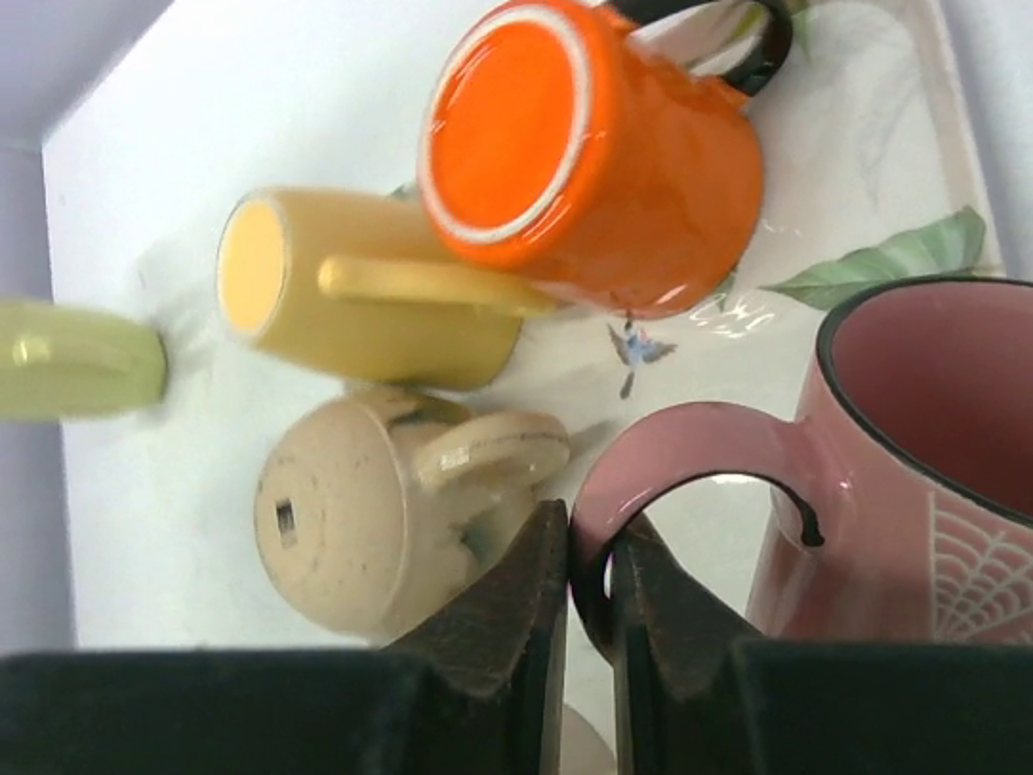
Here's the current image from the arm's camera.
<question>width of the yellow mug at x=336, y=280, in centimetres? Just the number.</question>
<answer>7.1</answer>
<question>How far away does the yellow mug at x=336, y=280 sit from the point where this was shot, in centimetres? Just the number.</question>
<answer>26.1</answer>
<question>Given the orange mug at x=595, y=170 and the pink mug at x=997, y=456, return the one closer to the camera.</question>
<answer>pink mug</answer>
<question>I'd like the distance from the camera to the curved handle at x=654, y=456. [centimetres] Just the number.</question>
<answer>12.4</answer>
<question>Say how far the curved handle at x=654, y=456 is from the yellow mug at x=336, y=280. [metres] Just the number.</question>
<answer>0.179</answer>
